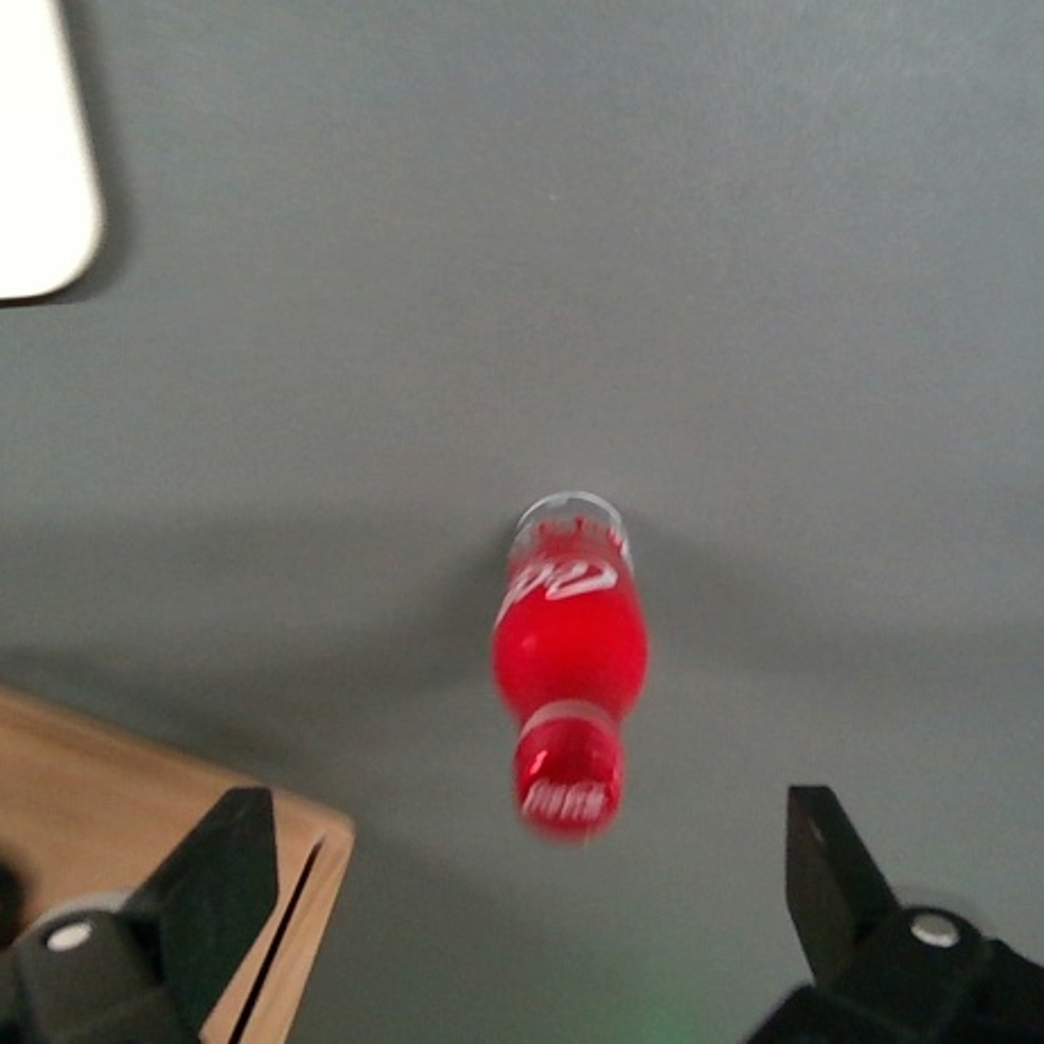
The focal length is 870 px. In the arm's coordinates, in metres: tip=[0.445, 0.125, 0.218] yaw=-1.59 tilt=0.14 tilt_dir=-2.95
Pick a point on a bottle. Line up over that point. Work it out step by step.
Bottle: at (567, 641)
Where the gripper would land: (539, 486)
Gap right in the picture ≈ 0.009 m
Gap up in the picture ≈ -0.021 m
Picture right, in the arm's axes = (cos(yaw), sin(yaw)) = (cos(-1.59), sin(-1.59)) = (-0.019, -1.000)
Picture up, in the arm's axes = (-sin(yaw), cos(yaw)) = (1.000, -0.019)
Move = gap right · picture right + gap up · picture up = 0.009 · (-0.019, -1.000) + (-0.021) · (1.000, -0.019) = (-0.021, -0.009) m
Goal = tip + move = (0.445, 0.125) + (-0.021, -0.009) = (0.424, 0.116) m
Length of the move = √((-0.021)² + (-0.009)²) = 0.023 m
Already lined up (within 0.02 m)? 0.023 ≥ 0.02, so no
